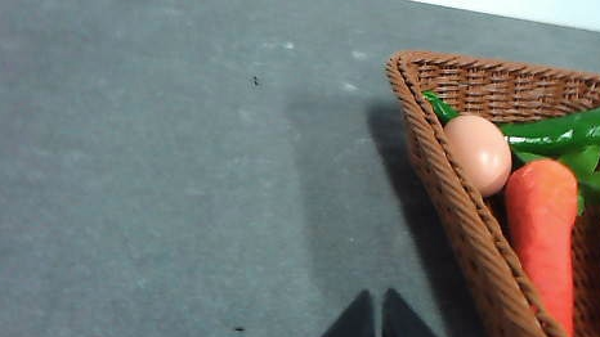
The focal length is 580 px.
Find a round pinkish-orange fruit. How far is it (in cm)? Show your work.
Location: (477, 153)
Endpoints: (459, 116), (503, 185)
Size in the image = √((503 − 459)² + (185 − 116)²) = 82 px
Physical size ≈ 5.3 cm
Depth = focal length × physical size / size in the image = 580 × 5.3 / 82 = 37.5 cm
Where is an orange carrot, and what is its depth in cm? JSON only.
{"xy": [542, 243], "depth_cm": 29.9}
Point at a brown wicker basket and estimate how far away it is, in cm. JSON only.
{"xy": [479, 230], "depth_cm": 25.8}
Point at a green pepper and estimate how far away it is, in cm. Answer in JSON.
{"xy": [574, 130], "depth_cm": 41.0}
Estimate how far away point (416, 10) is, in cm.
71.6
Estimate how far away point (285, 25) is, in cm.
58.6
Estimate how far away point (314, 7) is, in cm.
64.8
